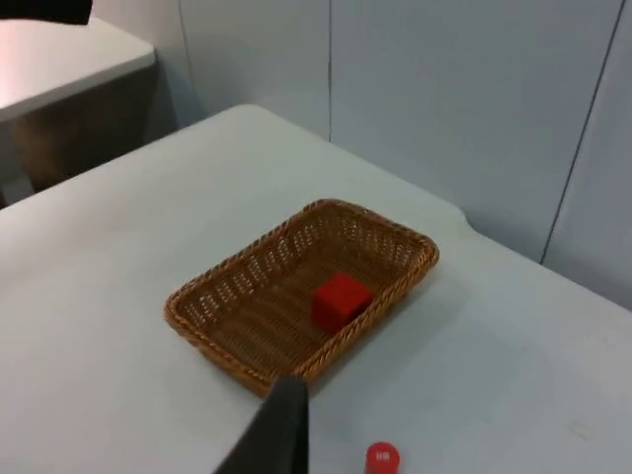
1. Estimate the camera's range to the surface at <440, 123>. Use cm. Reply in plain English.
The depth of the surface at <440, 123> is 81.9 cm.
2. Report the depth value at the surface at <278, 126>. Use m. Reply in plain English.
Measured from the camera, the surface at <278, 126> is 1.045 m away.
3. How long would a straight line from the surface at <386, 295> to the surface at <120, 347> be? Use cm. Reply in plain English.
The segment joining the surface at <386, 295> and the surface at <120, 347> has a length of 30.6 cm.
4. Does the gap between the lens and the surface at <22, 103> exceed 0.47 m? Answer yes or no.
yes
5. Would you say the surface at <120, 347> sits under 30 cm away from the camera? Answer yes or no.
no
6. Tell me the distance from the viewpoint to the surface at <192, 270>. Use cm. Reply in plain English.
Seen from the camera, the surface at <192, 270> lies at a depth of 77.9 cm.
